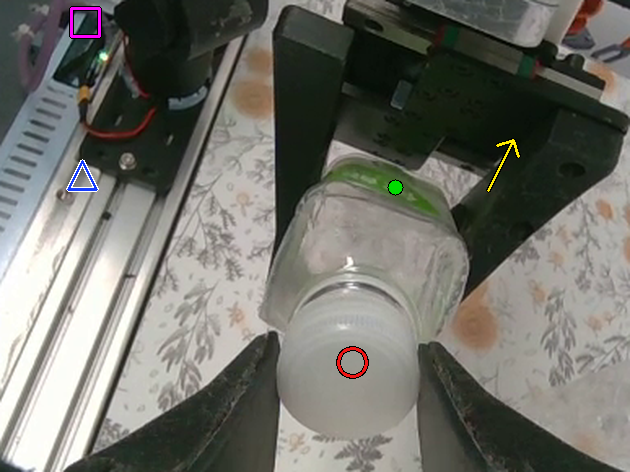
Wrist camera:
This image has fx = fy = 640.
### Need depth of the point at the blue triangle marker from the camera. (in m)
0.484 meters

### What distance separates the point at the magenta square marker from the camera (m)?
0.542 meters

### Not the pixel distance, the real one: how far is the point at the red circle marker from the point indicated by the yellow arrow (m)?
0.107 meters

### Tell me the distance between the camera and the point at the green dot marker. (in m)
0.193 meters

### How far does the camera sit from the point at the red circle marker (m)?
0.137 meters

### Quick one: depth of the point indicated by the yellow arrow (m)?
0.207 meters

